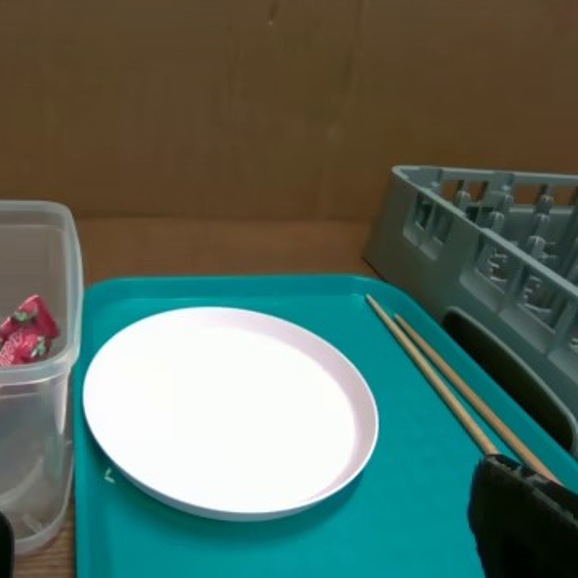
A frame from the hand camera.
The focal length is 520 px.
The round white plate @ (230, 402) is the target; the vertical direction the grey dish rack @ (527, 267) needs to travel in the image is down.
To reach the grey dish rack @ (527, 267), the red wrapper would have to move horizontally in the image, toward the right.
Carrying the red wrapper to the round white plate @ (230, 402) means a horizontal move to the right in the frame.
